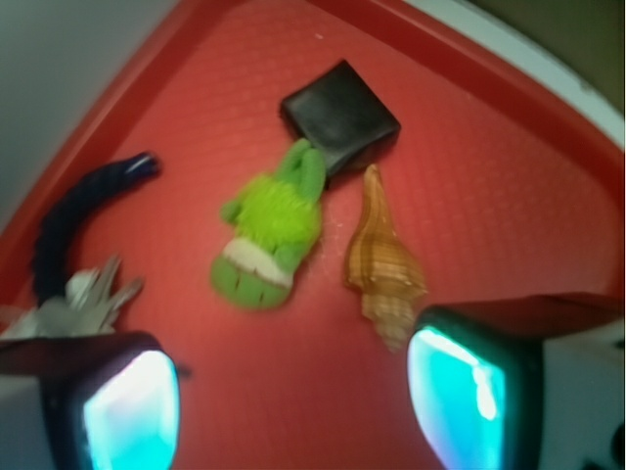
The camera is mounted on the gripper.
**Not the pixel distance, the real one: how far is the spot at pixel <117, 270> from the spot at pixel <405, 64>? Answer in meters.**
Approx. 0.191 m

**Can you tell how far the spot at pixel <565, 141> is from the camera? Answer in meters.**
Approx. 0.159 m

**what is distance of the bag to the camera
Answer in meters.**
Not visible

**Where in the image do you see the green animal, and how far from the camera (in meters)?**
<269, 230>, 0.134 m

